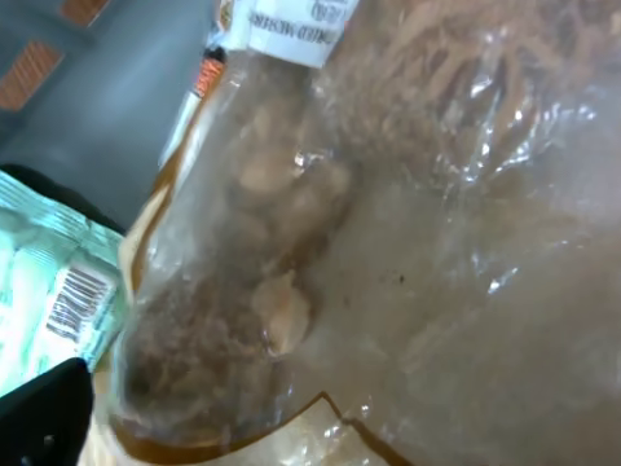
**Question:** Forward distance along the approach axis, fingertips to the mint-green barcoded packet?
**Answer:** Approximately 4.6 cm.

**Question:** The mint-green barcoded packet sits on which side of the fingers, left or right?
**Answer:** Left.

